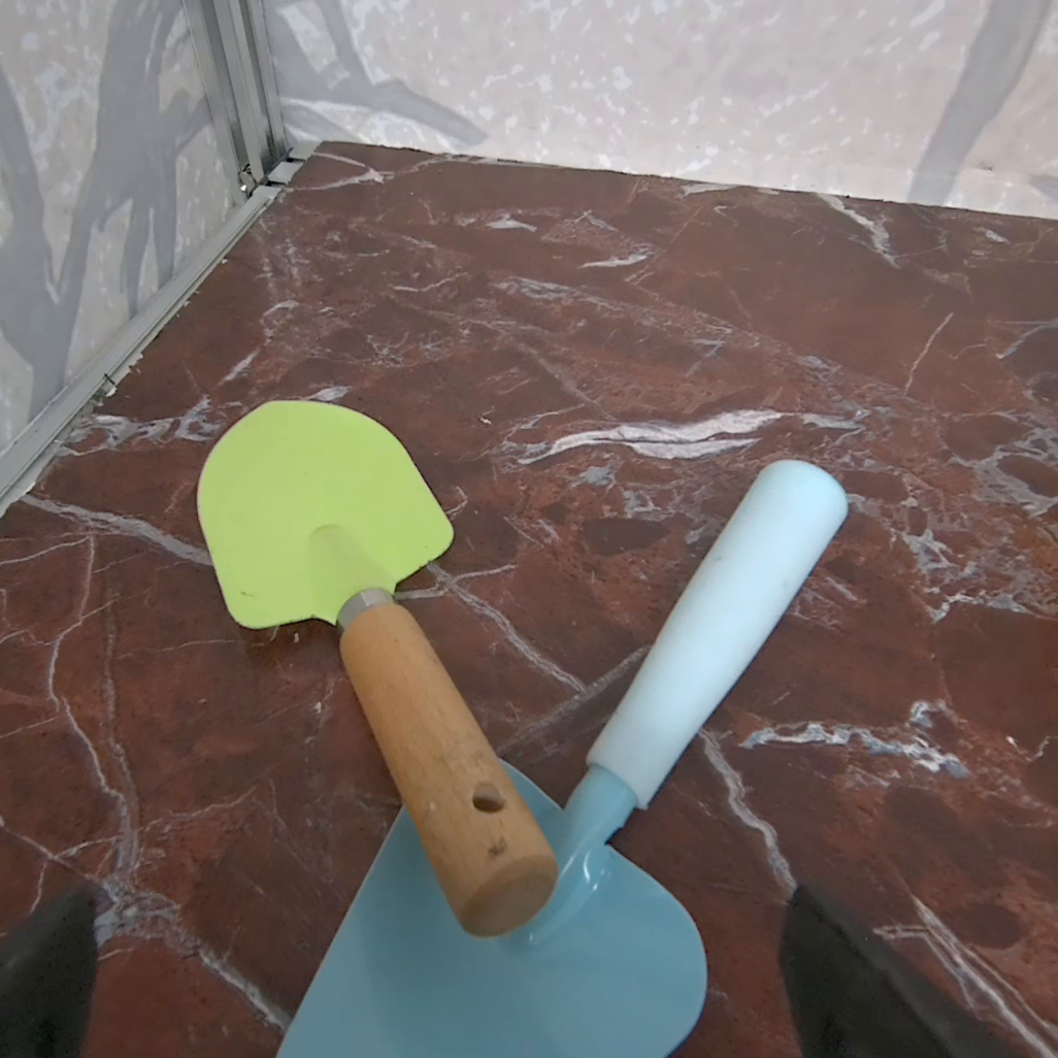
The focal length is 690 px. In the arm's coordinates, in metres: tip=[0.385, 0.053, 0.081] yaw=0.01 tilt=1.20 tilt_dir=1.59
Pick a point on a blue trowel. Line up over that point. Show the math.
Blue trowel: at (492, 1000)
Where the gripper would land: (446, 1002)
Gap right in the picture ≈ 0.009 m
Gap up in the picture ≈ 0.000 m
Picture right, in the arm's axes = (cos(yaw), sin(yaw)) = (cos(0.01), sin(0.01)) = (1.000, 0.010)
Picture up, in the arm's axes = (-sin(yaw), cos(yaw)) = (-0.010, 1.000)
Move = gap right · picture right + gap up · picture up = 0.009 · (1.000, 0.010) + 0.000 · (-0.010, 1.000) = (0.009, 0.000) m
Target = tip + move = (0.385, 0.053) + (0.009, 0.000) = (0.394, 0.053) m
Length of the move = √(0.009² + 0.000²) = 0.009 m
Already lined up (within 0.02 m)? 0.009 < 0.02, so yes
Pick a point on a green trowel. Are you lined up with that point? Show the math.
Green trowel: at (325, 515)
Where the gripper would land: (446, 1002)
Gap right in the picture ≈ -0.038 m
Gap up in the picture ≈ 0.128 m
Picture right, in the arm's axes = (cos(yaw), sin(yaw)) = (cos(0.01), sin(0.01)) = (1.000, 0.010)
Picture up, in the arm's axes = (-sin(yaw), cos(yaw)) = (-0.010, 1.000)
Move = gap right · picture right + gap up · picture up = -0.038 · (1.000, 0.010) + 0.128 · (-0.010, 1.000) = (-0.039, 0.128) m
Target = tip + move = (0.385, 0.053) + (-0.039, 0.128) = (0.346, 0.181) m
Length of the move = √((-0.039)² + 0.128²) = 0.134 m
Lined up (within 0.02 m)? 0.134 ≥ 0.02, so no
